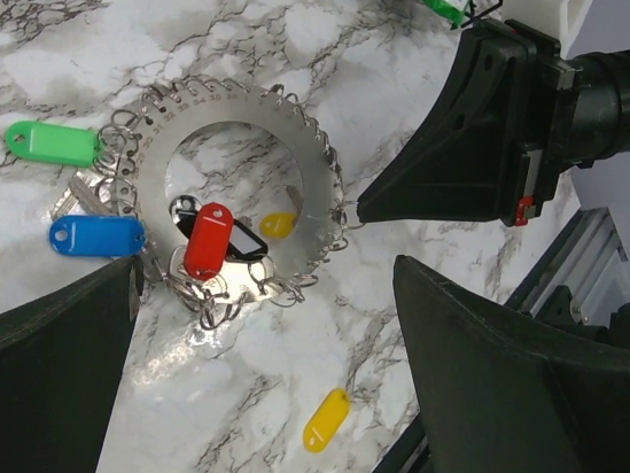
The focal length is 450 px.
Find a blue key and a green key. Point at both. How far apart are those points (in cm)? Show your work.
Blue key: at (77, 235), depth ≈ 23.7 cm
Green key: at (38, 141), depth ≈ 23.5 cm
Offset across the image ≈ 5.3 cm
Depth offset = 23.7 - 23.5 = 0.2 cm
Straight-line distance = √(offset across the image² + depth offset²) = √(5.3² + 0.2²) = 5.3 cm
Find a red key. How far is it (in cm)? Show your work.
Pixel: (209, 239)
Edges: (197, 278), (221, 205)
Size in pixels = √((221 - 197)² + (278 - 205)²) = 77 px
True size ≈ 4.4 cm
Distance from the camera = focal length · true size / size in pixels = 450 · 4.4 / 77 = 25.7 cm
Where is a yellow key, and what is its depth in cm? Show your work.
Pixel: (324, 423)
Edges: (308, 448), (345, 393)
Size in pixels = √((345 - 308)² + (448 - 393)²) = 66 px
True size ≈ 4.7 cm
Distance from the camera = focal length · true size / size in pixels = 450 · 4.7 / 66 = 32.0 cm
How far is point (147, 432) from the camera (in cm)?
24.9
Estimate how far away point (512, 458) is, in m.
0.074
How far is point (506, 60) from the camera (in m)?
0.209
